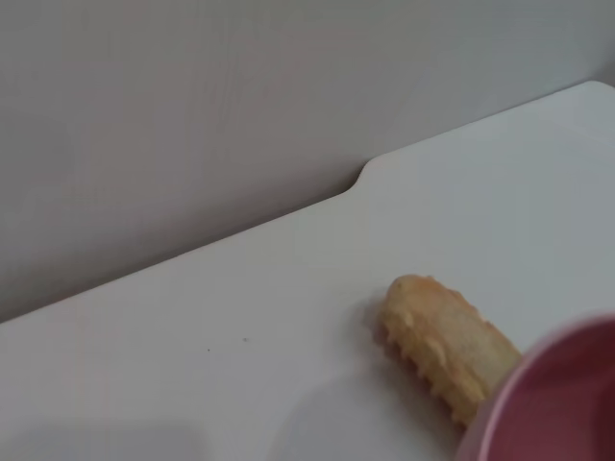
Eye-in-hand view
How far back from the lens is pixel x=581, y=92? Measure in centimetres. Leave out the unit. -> 66.1
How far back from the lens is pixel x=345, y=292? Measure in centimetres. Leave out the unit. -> 40.8
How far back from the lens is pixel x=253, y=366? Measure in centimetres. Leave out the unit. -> 35.6
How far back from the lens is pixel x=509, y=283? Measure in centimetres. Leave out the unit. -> 44.0
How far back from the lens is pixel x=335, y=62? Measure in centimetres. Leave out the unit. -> 39.9
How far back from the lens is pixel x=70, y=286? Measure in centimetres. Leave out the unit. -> 39.9
